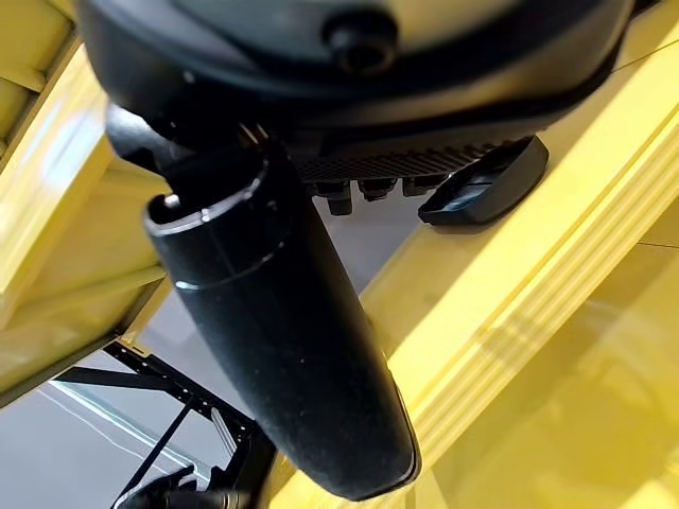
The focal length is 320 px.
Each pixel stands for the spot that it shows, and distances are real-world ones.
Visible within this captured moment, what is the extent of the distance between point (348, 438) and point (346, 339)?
2.6 cm

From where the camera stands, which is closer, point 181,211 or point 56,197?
point 181,211

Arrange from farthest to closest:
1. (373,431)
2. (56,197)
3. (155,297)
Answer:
(155,297) → (56,197) → (373,431)

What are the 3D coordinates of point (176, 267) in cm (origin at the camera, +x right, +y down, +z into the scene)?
(-3.2, 0.1, 6.1)

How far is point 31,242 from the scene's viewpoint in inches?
10.22

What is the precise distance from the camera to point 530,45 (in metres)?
0.046

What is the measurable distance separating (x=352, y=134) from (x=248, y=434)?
0.772 meters

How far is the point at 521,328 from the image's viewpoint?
275 mm

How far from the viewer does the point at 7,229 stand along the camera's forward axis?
0.843 feet

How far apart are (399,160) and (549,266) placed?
0.869 feet

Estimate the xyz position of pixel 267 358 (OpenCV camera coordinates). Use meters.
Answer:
(-0.015, 0.020, 0.067)

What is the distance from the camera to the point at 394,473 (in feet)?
0.280

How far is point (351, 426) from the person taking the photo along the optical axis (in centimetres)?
7.6

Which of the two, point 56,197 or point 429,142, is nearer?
point 429,142

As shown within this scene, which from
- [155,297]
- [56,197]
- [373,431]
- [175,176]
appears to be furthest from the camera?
[155,297]

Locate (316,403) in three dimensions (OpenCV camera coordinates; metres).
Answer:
(-0.005, 0.032, 0.072)

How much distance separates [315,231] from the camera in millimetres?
66

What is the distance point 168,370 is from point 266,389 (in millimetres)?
806

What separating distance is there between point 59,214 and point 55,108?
0.083m

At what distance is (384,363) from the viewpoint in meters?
0.084

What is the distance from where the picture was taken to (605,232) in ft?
0.882

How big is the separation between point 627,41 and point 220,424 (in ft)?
3.350
